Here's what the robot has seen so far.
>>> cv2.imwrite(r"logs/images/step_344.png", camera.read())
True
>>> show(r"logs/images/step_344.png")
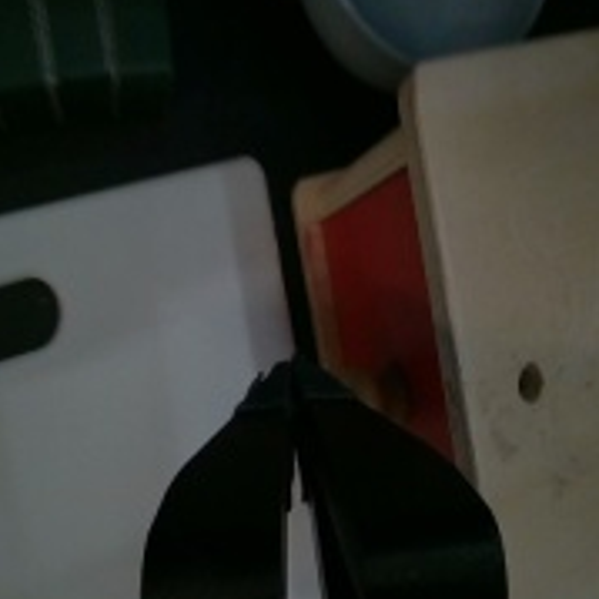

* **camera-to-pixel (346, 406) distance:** 4.4 inches.
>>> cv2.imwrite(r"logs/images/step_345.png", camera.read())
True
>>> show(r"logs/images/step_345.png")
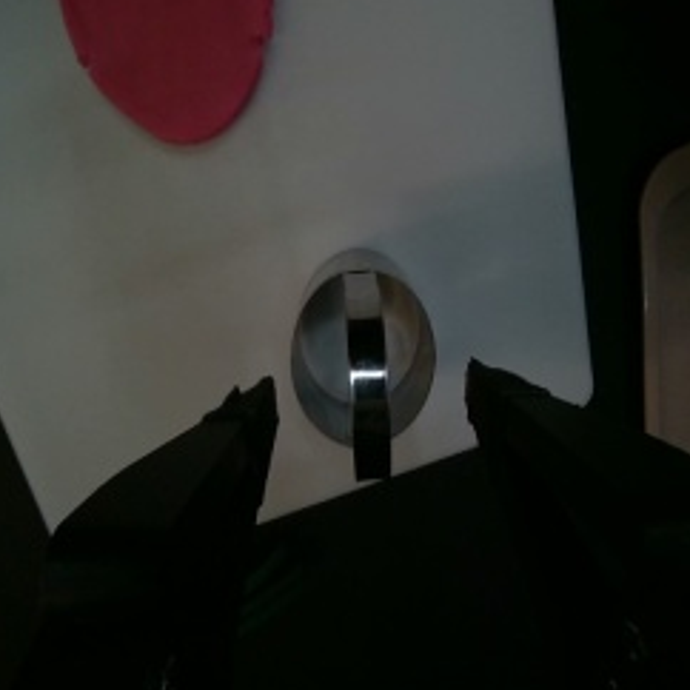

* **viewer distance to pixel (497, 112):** 7.7 inches.
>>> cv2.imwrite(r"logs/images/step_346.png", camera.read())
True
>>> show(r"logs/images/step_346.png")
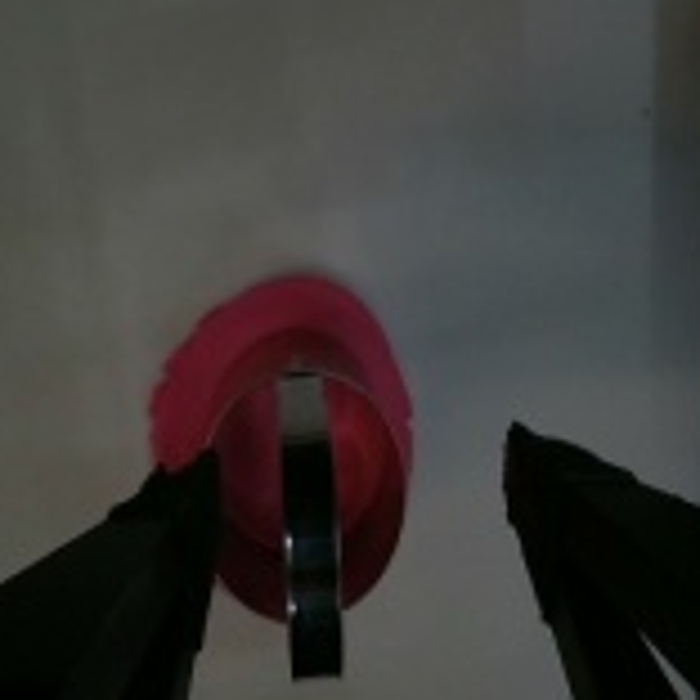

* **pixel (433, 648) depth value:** 10.5 inches.
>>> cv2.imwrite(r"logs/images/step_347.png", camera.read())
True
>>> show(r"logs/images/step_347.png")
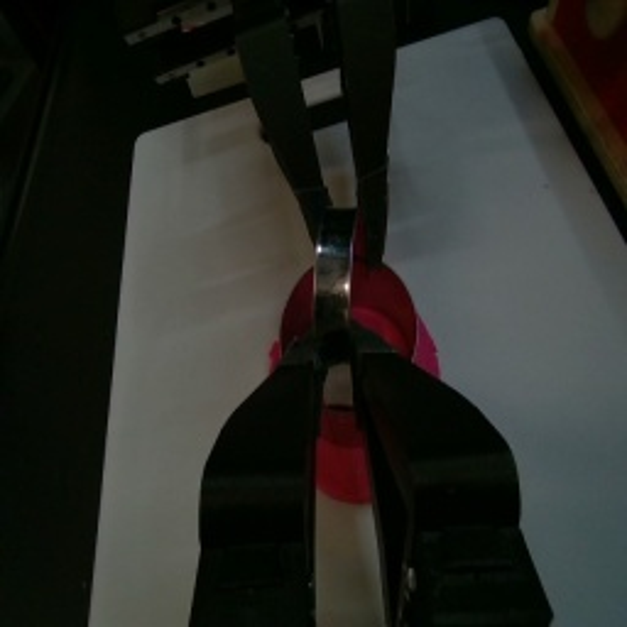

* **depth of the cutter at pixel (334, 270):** 5.2 inches.
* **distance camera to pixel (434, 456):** 2.9 inches.
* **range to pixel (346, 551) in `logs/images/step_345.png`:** 9.4 inches.
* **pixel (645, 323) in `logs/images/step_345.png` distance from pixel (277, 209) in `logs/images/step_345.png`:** 6.9 inches.
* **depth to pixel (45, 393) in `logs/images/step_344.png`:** 7.8 inches.
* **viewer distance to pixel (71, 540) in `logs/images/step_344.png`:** 7.8 inches.
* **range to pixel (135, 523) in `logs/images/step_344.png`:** 8.2 inches.
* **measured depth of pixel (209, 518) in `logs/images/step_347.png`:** 2.8 inches.
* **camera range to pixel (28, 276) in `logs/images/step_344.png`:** 7.7 inches.
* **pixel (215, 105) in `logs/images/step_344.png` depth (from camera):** 8.8 inches.
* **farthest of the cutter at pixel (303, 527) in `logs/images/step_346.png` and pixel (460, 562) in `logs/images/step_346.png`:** Pixel (460, 562) in `logs/images/step_346.png`.
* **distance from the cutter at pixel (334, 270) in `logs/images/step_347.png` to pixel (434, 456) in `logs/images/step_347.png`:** 2.7 inches.
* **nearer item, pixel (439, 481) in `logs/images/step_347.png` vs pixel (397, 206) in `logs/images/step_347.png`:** Pixel (439, 481) in `logs/images/step_347.png`.
